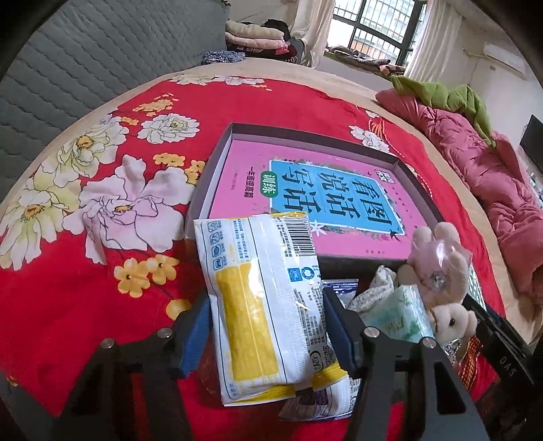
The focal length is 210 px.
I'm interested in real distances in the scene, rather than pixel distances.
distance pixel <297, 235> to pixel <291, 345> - 6.1 centimeters
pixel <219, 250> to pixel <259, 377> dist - 6.9 centimeters
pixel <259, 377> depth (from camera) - 8.4 centimeters
